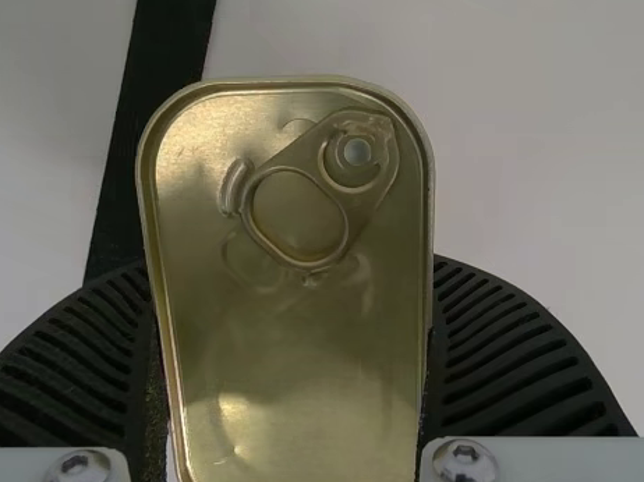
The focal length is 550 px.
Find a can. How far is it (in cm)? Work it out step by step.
Position in the image: (285, 190)
Opposite edges: (156, 309), (430, 309)
Span in the image = 430 − 156 = 274 px
Physical span ≈ 5.0 cm
Depth = focal length × physical span ÷ span in the image = 550 × 5.0 ÷ 274 = 10.0 cm
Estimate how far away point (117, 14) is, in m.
0.178
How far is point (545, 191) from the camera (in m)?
0.220
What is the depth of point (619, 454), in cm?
6.4
